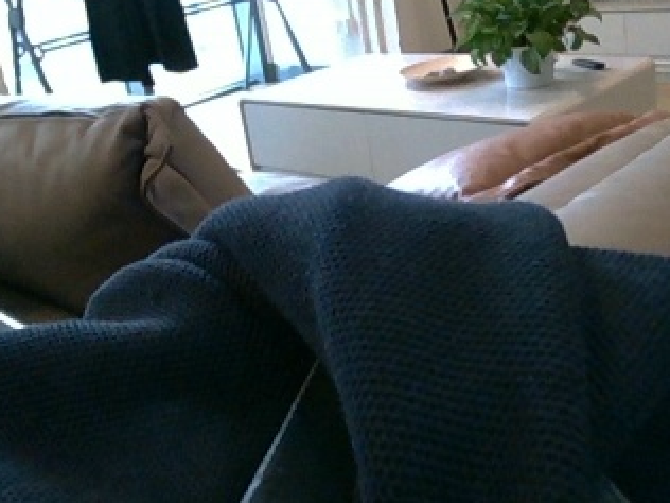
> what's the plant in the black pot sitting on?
Pot's white, it's on the coffee table.
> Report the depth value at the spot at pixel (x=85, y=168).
653 millimetres
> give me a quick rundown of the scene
Living room view with a dark blue knit fabric filling the foreground and brownish cushioned seating on both sides. Behind it is a low white table with a potted green plant, a shallow round dish and a small dark object. A dark garment hangs on a metal rack by the bright window at the back left.
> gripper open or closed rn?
Can't tell, no gripper fingers are clearly visible in this view.
